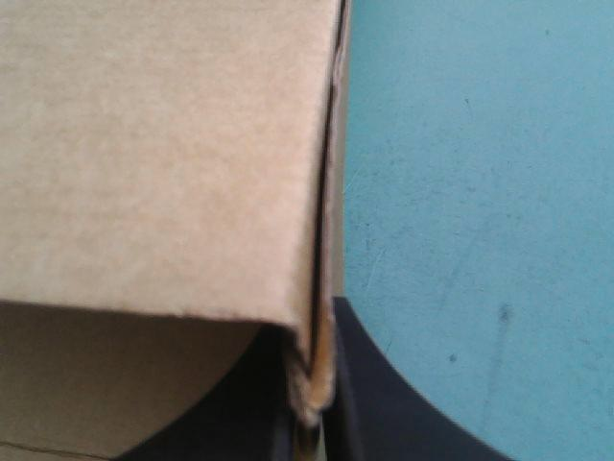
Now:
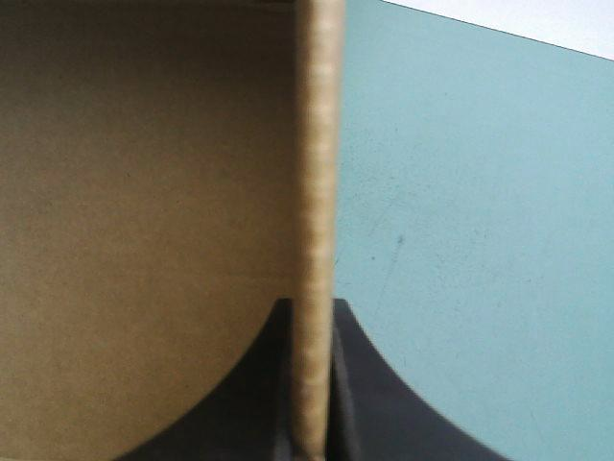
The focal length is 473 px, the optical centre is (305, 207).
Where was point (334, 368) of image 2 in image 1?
on the gripper
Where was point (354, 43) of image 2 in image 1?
out of view
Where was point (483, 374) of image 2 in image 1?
out of view
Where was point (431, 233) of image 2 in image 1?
[565, 295]
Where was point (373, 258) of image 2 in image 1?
[453, 358]
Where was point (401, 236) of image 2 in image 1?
[504, 306]
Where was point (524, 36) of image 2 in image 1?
out of view
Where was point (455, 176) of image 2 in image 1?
[593, 174]
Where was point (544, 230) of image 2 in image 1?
out of view
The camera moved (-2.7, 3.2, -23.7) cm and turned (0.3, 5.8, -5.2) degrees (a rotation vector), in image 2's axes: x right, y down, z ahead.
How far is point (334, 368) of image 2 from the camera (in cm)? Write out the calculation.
In image 1: it moves with the camera, so can't triangulate
Estimated depth: about 8.6 cm
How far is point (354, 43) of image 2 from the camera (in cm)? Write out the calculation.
In image 1: out of view, so can't triangulate
Estimated depth: about 62.8 cm
